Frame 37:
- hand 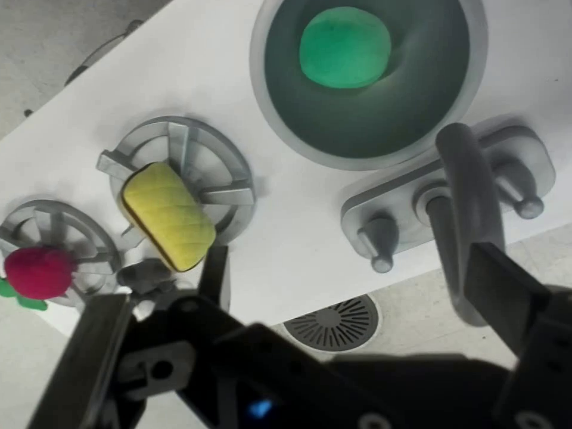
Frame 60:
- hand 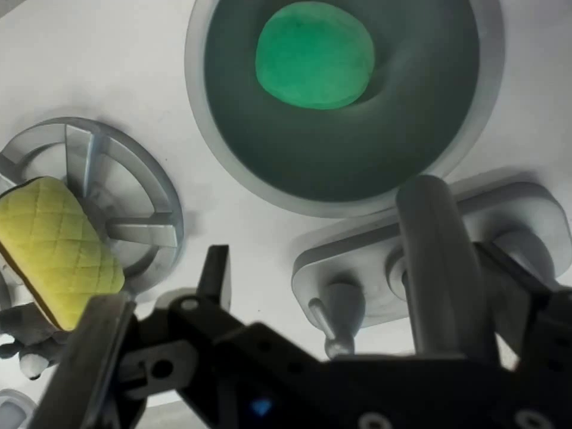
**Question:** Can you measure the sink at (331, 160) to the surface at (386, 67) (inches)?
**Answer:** 2.5

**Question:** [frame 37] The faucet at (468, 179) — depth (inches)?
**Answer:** 8.1

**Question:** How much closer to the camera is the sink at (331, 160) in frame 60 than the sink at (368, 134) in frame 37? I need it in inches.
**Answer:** 3.4

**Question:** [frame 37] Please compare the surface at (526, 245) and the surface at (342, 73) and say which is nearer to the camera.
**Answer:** surface at (342, 73)

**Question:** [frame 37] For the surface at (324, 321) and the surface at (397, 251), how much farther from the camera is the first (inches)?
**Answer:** 27.1

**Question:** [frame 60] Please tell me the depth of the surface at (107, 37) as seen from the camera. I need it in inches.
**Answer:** 10.0

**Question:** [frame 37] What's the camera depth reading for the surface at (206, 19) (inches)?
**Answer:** 13.0

